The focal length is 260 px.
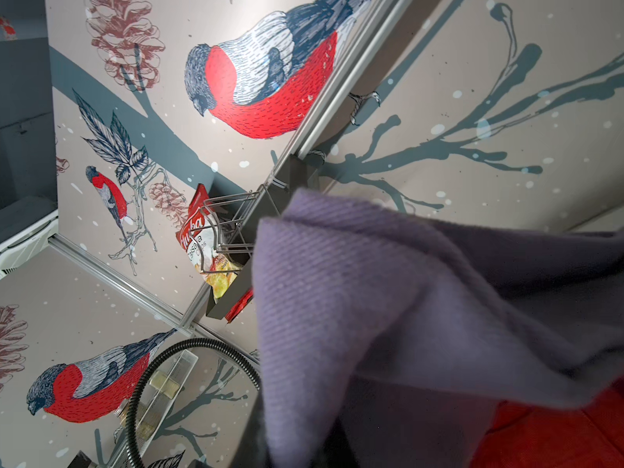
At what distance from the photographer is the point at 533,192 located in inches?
18.25

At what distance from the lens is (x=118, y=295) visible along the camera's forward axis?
888 mm

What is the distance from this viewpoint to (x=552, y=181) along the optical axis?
0.448 m

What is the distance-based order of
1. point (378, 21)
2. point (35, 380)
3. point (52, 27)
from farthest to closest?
point (35, 380) > point (52, 27) > point (378, 21)

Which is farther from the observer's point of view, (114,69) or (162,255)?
(162,255)

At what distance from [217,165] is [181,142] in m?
0.091

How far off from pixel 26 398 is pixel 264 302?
1031mm

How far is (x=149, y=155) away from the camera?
59.7cm

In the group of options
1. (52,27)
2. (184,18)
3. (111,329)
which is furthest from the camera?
(111,329)

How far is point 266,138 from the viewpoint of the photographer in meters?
0.516

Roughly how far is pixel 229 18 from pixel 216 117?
0.159 meters

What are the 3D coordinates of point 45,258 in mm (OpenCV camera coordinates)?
(-908, 79, 816)

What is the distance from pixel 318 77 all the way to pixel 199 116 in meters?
0.254

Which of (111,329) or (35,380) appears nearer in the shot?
(35,380)

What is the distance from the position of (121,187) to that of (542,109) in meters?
0.895

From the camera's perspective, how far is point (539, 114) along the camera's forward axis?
1.347 ft

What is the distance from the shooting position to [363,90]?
43.6 centimetres

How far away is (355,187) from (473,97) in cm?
22.5

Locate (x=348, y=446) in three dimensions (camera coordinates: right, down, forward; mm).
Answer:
(8, 47, 64)

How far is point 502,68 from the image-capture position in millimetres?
390

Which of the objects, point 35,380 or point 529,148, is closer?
point 529,148

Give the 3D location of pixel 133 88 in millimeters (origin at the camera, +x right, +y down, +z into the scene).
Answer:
(-369, -280, 509)

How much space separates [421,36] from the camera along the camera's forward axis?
0.383 meters
